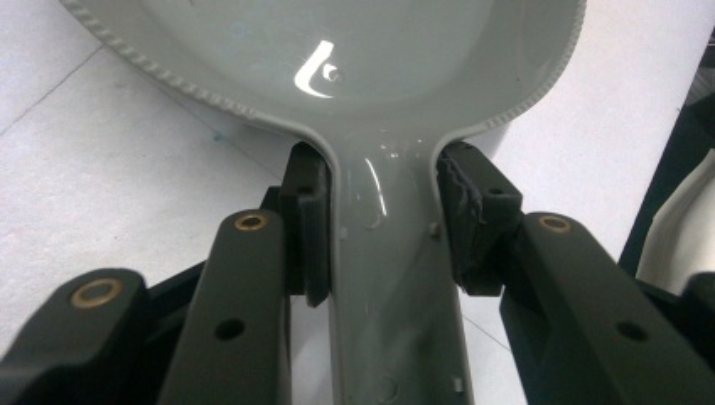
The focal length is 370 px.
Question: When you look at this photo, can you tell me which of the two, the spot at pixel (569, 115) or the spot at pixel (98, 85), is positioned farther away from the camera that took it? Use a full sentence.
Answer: Given the spot at pixel (569, 115) and the spot at pixel (98, 85), the farther one from the lens is the spot at pixel (569, 115).

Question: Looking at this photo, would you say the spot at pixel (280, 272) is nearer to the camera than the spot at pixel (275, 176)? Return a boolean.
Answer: True

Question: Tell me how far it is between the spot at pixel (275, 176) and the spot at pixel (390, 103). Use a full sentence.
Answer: The spot at pixel (275, 176) and the spot at pixel (390, 103) sit about 45 mm from each other.

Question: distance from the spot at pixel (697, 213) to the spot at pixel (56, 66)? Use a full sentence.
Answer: The real-world distance between the spot at pixel (697, 213) and the spot at pixel (56, 66) is approximately 376 mm.

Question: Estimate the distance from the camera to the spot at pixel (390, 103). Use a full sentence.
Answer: The photo places the spot at pixel (390, 103) at a depth of 123 mm.

